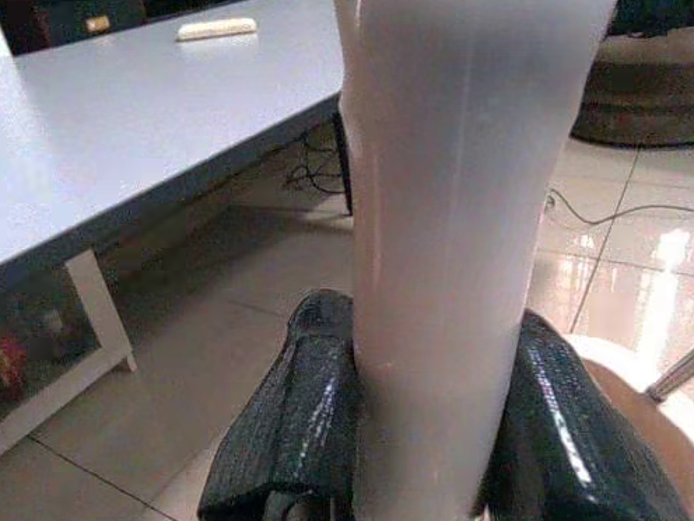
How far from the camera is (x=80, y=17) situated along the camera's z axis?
107.6 centimetres

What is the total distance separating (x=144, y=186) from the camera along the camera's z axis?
1.308 feet

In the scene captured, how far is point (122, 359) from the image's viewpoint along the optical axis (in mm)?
1189

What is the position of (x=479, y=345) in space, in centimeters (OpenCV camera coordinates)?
(1.5, 1.0, 6.4)

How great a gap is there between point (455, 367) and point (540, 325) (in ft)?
0.079

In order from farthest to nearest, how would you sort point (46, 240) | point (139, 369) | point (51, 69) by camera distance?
point (139, 369)
point (51, 69)
point (46, 240)

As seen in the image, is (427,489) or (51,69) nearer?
(427,489)

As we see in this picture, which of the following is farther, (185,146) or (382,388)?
(185,146)

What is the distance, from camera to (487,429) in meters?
0.072

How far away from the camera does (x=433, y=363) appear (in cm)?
6.5

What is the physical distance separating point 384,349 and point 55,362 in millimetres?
1168

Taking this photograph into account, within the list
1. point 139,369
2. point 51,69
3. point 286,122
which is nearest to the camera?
point 286,122

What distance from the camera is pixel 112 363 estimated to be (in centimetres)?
115.8

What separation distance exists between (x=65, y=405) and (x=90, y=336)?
140mm

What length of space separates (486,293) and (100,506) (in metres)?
1.012

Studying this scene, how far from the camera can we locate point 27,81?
75.1 cm

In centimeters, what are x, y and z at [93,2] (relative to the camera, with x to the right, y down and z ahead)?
(-47.3, -48.1, 108.9)

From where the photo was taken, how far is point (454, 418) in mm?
69

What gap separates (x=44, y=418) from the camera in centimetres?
105.9

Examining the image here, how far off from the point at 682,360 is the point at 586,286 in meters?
0.905

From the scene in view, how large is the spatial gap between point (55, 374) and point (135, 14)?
71.6 cm

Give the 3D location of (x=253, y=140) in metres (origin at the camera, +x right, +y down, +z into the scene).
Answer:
(-0.075, -0.096, 0.466)

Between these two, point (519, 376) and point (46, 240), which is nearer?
point (519, 376)
